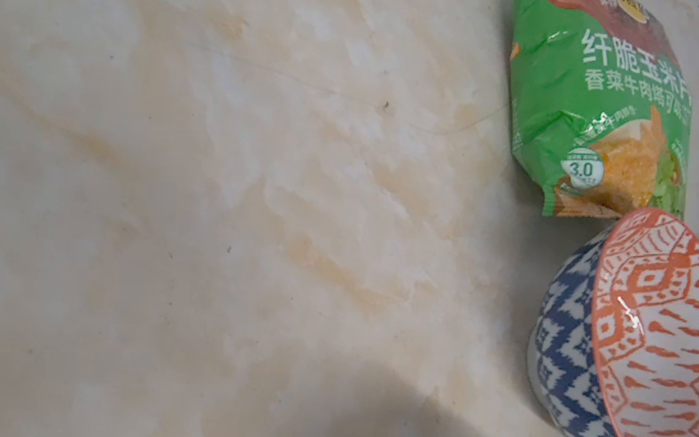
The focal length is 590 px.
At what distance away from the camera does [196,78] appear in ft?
0.714

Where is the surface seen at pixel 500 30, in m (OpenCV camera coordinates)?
(0.074, -0.086, 0.341)

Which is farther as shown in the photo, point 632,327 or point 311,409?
point 632,327

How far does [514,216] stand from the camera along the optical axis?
1.022ft

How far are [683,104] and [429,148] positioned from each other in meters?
0.152

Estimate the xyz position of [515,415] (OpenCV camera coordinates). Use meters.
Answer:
(0.076, 0.087, 0.277)

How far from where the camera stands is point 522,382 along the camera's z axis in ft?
0.937

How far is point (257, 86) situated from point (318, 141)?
0.031 meters

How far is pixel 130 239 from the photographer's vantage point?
0.186 m

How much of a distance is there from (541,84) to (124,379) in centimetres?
23.5

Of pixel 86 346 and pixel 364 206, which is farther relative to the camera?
pixel 364 206

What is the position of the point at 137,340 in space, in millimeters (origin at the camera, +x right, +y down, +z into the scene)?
(-67, 36, 178)

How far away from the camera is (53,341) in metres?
0.162

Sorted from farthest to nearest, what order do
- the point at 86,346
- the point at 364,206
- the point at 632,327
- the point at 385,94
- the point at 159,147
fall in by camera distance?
the point at 632,327
the point at 385,94
the point at 364,206
the point at 159,147
the point at 86,346

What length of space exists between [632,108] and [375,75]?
128 millimetres

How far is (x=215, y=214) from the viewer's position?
0.207m

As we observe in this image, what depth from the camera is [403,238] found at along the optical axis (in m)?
0.261

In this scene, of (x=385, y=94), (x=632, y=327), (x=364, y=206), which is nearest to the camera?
(x=364, y=206)

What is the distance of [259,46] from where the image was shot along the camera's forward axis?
23.9 centimetres

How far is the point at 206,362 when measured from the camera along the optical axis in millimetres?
190

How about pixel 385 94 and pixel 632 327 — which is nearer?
pixel 385 94

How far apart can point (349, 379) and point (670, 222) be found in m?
0.163

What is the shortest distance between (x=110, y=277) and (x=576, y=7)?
253 millimetres
